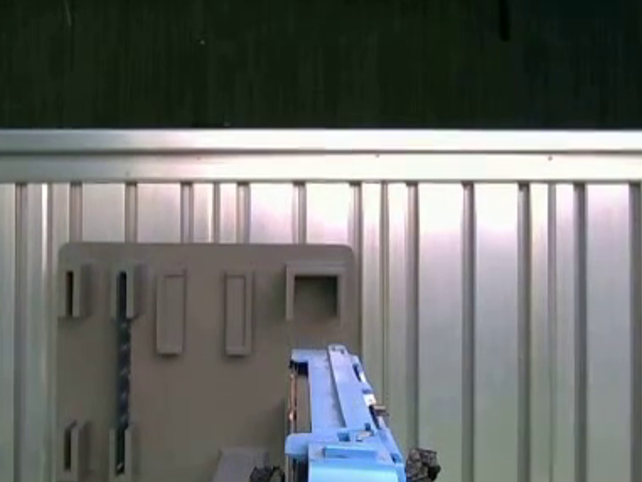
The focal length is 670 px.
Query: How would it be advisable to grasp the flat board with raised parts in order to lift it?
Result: By its outer edges, keeping it level.
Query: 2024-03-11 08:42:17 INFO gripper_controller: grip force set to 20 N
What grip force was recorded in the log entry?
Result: 20 N
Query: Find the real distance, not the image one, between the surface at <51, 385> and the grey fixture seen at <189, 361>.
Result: 10.2 cm
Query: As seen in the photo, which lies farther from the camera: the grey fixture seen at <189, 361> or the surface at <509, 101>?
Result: the surface at <509, 101>
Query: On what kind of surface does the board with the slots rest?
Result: On a ribbed, silvery metal surface.
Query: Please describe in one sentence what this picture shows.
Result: A blue mechanical device with dark, rough-looking tips extends over a grey-brown board with slots and raised rectangular parts, which rests on a ribbed silvery metal surface beneath a dark band.
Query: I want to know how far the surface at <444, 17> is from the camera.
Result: 127.8 cm
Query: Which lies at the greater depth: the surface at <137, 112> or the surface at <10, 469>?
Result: the surface at <137, 112>
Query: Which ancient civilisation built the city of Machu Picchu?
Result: The Inca civilisation.
